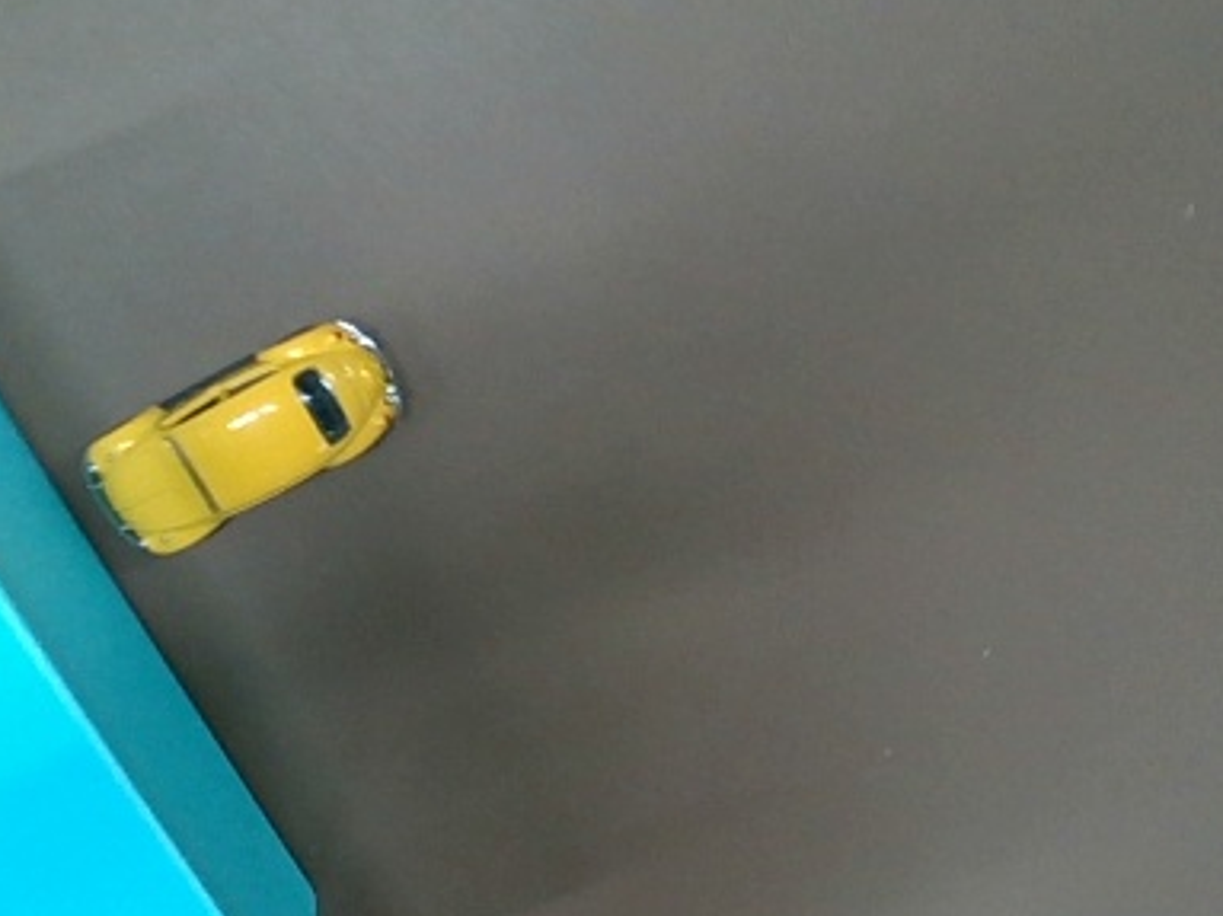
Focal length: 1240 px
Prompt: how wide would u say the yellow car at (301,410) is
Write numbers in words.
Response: Four centimetres

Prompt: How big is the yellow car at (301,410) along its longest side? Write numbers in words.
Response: Eleven centimetres

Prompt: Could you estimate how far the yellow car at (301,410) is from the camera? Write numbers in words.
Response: Forty-one centimetres

